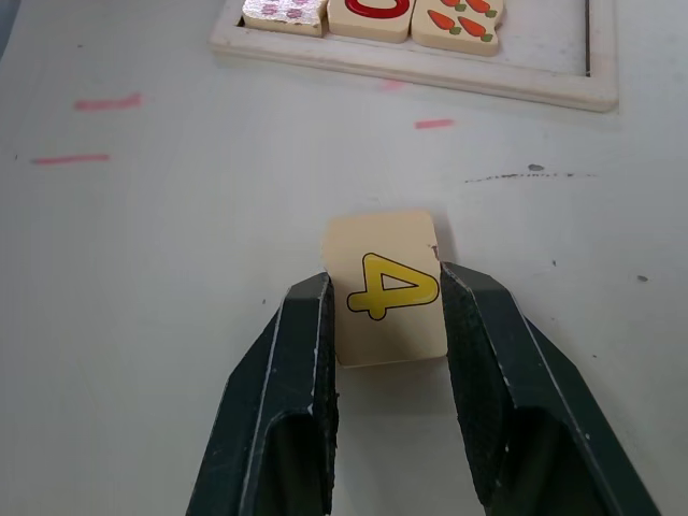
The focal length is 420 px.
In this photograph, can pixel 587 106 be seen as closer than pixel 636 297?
No

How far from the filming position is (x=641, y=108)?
12.4cm

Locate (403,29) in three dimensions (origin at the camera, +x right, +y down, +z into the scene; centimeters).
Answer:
(1.8, -7.1, 13.2)

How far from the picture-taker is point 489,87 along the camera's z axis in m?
0.13

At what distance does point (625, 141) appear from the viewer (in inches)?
4.71

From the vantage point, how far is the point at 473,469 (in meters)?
0.07

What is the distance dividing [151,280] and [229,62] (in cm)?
7.5

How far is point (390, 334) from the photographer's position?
95mm

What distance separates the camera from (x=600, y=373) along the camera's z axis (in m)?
0.09

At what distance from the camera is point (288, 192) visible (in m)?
0.12

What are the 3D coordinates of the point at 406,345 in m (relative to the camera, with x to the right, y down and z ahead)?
(0.014, 0.020, 0.094)

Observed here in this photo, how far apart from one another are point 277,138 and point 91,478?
94 millimetres

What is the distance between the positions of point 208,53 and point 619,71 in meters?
0.13

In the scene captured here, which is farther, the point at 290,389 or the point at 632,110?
the point at 632,110

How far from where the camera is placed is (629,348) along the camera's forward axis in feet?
0.32

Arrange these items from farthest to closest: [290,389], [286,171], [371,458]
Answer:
[286,171], [371,458], [290,389]

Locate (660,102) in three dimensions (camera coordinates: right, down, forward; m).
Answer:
(0.094, -0.046, 0.124)

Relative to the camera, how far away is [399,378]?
0.309 feet

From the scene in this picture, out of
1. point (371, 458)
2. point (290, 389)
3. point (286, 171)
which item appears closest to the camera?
point (290, 389)

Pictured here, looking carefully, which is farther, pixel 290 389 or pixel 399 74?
pixel 399 74

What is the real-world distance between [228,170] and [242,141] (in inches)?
0.41

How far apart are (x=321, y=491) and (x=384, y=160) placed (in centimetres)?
8.4

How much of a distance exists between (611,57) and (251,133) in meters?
0.11
